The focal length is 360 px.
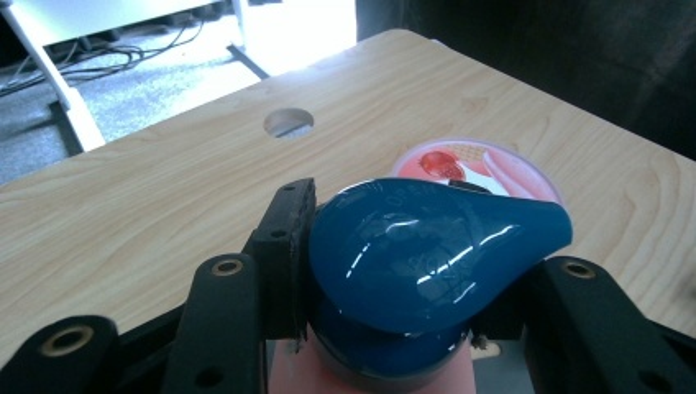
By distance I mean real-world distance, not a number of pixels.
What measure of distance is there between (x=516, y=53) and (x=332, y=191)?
3.961ft

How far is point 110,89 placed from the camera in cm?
146.3

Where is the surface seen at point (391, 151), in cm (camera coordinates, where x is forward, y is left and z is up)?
(32.8, -4.0, 4.2)

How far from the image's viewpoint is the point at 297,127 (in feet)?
1.166

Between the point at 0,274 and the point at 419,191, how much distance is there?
0.302m

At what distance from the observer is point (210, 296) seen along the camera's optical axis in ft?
0.209

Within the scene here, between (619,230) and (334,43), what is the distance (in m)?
1.460

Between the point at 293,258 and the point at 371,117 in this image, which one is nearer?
the point at 293,258

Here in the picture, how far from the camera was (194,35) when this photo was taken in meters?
1.790

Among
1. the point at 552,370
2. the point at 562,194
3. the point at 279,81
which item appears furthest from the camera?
the point at 279,81

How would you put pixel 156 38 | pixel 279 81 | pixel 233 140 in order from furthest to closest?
1. pixel 156 38
2. pixel 279 81
3. pixel 233 140

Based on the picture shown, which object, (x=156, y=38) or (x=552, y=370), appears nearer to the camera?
(x=552, y=370)

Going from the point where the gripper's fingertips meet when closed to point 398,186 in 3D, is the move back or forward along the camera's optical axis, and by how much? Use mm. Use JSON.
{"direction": "back", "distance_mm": 32}

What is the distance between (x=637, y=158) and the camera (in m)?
0.327

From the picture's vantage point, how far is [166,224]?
27.0cm

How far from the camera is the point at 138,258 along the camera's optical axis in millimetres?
250

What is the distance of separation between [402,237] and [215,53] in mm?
1854

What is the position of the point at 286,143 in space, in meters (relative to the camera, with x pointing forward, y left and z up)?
(0.335, 0.058, 0.051)

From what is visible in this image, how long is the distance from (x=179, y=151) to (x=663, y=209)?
0.416m

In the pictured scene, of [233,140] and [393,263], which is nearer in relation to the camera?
[393,263]

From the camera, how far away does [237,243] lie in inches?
10.20

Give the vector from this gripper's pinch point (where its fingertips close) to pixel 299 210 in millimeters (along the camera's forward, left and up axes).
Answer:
(-23, 22, 4)

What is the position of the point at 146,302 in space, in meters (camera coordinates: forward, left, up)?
(0.229, 0.130, -0.068)

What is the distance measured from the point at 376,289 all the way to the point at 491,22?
4.545 ft

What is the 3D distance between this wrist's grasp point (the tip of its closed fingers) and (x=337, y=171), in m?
0.200

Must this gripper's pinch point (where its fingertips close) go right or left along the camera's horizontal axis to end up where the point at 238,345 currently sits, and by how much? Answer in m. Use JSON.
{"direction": "left", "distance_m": 0.026}

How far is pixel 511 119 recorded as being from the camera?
0.365 meters
